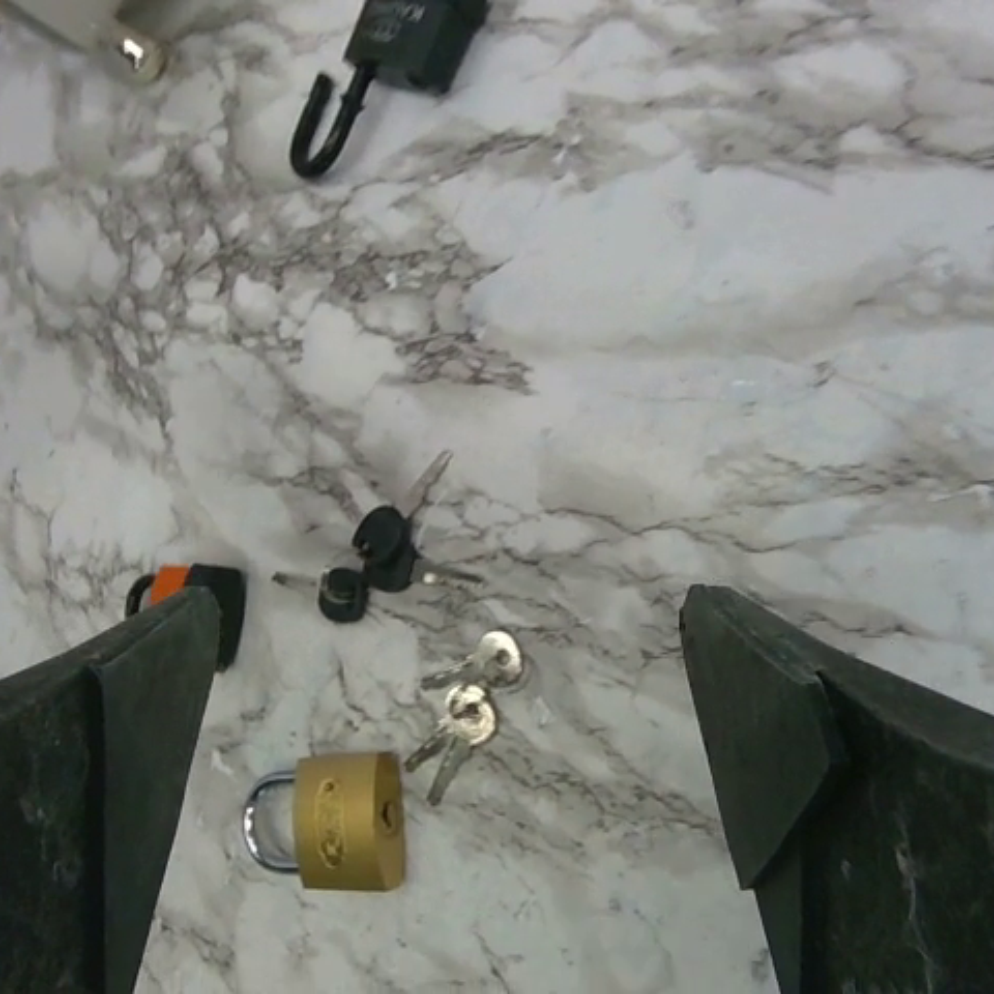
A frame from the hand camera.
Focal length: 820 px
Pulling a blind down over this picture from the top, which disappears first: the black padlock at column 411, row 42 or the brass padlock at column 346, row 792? The black padlock
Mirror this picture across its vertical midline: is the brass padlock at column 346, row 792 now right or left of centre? Right
